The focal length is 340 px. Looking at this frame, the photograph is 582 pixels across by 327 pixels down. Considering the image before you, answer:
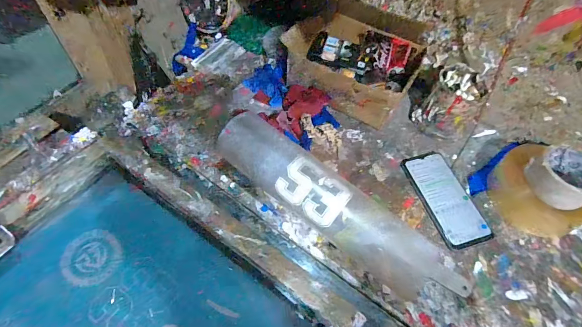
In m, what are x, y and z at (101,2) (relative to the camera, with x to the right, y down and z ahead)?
(-0.343, -0.292, 0.615)

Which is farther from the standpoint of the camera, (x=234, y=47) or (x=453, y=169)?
(x=234, y=47)

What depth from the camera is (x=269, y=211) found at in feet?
1.675

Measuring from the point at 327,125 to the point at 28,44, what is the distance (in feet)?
2.012

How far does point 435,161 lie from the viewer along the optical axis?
1.852 ft

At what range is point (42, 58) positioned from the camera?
692mm

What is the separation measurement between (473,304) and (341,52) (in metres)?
0.457

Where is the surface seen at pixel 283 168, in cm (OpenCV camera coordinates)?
(-1.1, 0.6, 46.7)

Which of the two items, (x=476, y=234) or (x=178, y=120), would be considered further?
(x=178, y=120)

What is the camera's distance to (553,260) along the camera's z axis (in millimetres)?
486

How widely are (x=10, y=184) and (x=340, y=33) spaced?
0.576 metres

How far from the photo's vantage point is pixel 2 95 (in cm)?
65.7

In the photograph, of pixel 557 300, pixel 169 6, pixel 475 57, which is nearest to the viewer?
pixel 557 300

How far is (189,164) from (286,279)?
0.810 ft

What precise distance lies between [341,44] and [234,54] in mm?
207

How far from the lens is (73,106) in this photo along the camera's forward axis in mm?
746

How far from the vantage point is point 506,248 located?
49.2cm

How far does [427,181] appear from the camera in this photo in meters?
0.542

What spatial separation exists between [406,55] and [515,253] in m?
0.362

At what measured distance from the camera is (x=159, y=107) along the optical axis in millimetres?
610

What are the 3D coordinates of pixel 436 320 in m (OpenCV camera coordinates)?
(0.187, 0.202, 0.437)

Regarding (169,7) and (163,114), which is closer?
(163,114)

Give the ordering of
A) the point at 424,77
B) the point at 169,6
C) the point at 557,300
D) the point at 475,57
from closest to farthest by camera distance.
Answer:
1. the point at 557,300
2. the point at 475,57
3. the point at 424,77
4. the point at 169,6
